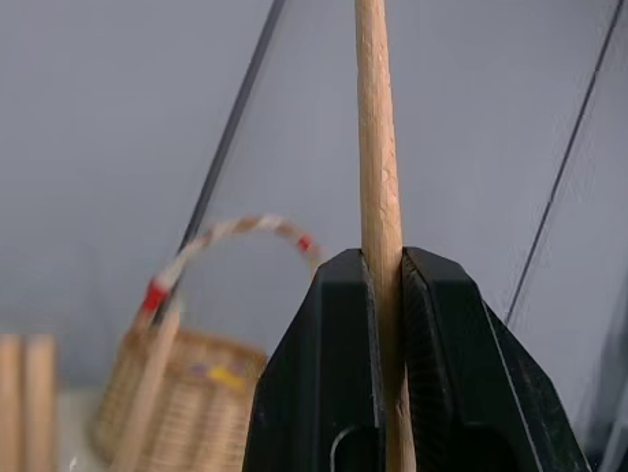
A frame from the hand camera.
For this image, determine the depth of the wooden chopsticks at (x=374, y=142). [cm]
approx. 9.9 centimeters
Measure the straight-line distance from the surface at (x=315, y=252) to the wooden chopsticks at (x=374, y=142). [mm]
approx. 486 millimeters
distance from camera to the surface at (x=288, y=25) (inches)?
approx. 33.3 inches
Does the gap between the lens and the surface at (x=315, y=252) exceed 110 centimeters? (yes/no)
no
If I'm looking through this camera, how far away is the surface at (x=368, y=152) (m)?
approx. 0.098 meters
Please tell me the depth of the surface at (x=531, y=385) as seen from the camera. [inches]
approx. 2.5 inches
